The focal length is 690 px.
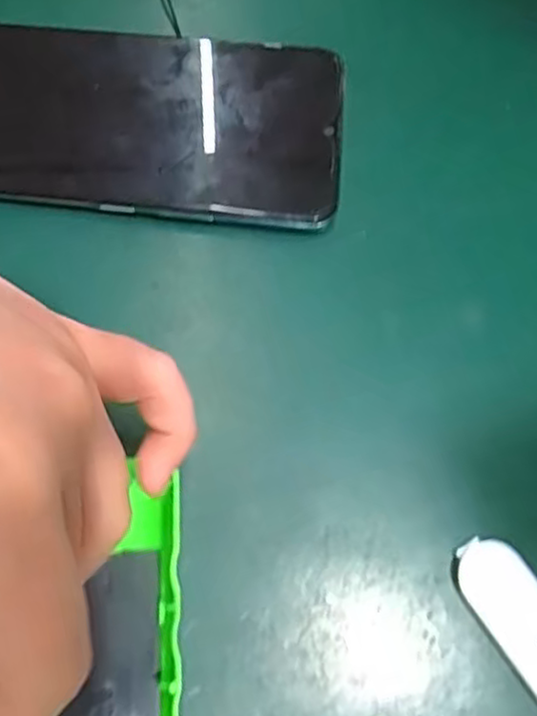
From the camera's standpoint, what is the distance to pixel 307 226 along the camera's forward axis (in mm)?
236

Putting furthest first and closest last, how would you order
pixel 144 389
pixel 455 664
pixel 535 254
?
pixel 535 254 > pixel 455 664 > pixel 144 389

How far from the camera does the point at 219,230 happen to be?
9.28 inches

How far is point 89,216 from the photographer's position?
0.234 meters

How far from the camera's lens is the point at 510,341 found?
9.69 inches

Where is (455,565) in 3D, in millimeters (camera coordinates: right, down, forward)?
(51, 59, 222)

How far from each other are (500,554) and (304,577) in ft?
0.185

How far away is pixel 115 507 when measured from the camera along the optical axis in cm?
15.2

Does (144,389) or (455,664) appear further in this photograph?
(455,664)

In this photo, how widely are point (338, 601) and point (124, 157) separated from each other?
15.9 centimetres

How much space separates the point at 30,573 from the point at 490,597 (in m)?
0.152

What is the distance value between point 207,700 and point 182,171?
0.164m

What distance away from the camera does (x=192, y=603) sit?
0.690 ft

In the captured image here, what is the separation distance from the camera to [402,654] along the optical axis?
216 millimetres

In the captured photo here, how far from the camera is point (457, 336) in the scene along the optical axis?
0.243 m

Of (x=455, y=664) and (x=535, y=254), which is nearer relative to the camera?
(x=455, y=664)

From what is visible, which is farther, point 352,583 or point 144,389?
point 352,583

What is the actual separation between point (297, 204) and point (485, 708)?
15.8 centimetres

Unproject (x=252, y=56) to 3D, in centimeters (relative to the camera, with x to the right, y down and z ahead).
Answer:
(-0.7, -11.4, 24.9)

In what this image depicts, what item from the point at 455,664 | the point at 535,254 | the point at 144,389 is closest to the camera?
the point at 144,389

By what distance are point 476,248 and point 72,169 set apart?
144mm

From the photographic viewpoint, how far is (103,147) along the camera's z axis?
23.3 cm

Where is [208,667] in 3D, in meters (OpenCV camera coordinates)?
(-0.020, 0.087, 0.206)
